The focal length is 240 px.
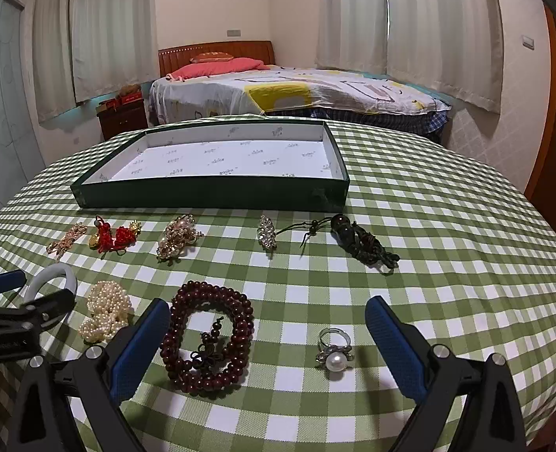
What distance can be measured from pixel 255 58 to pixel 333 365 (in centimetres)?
308.7

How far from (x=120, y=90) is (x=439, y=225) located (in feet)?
8.271

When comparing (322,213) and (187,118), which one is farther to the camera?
(187,118)

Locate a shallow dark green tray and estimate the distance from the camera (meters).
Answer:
(210, 194), 0.219 meters

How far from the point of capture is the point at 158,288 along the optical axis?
0.153m

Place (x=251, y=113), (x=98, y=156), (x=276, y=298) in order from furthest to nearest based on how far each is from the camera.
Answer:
(x=251, y=113), (x=98, y=156), (x=276, y=298)

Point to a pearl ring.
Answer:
[334, 350]

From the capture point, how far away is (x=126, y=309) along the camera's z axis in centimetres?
12.6

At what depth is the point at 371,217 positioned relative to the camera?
0.720ft

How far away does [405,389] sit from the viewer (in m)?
0.063

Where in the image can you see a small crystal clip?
(266,232)

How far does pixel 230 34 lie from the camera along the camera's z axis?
6.879 ft

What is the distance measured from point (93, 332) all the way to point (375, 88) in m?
1.317

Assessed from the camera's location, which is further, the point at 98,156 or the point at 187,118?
the point at 187,118

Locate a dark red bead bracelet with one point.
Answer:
(208,338)

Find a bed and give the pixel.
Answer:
[292, 90]

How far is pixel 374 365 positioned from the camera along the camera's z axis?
111 mm

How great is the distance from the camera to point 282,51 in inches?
90.98

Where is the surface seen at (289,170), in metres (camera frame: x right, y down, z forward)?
(0.015, -0.068, 0.291)

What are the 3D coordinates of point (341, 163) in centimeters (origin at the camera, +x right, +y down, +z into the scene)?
(6.5, -6.3, 23.4)

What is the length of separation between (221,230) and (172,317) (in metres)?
0.094

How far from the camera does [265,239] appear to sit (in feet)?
0.611
